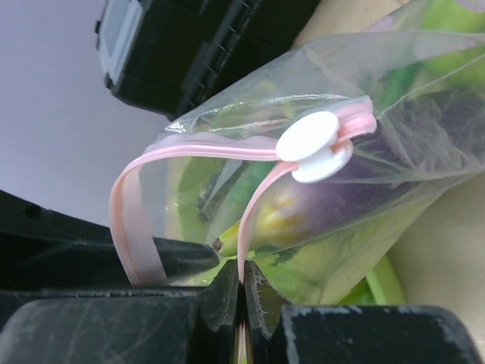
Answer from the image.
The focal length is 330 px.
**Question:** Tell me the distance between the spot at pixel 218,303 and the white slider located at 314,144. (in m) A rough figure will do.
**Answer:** roughly 0.06 meters

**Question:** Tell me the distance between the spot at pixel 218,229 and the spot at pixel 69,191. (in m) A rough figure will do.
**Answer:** roughly 0.60 meters

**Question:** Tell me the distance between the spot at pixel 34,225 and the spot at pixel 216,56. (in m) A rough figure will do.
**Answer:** roughly 0.33 meters

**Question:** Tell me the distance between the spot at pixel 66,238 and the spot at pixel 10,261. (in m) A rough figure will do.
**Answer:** roughly 0.03 meters

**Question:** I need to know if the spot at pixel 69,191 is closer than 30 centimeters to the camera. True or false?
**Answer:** false

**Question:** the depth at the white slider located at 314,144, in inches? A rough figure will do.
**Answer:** roughly 4 inches

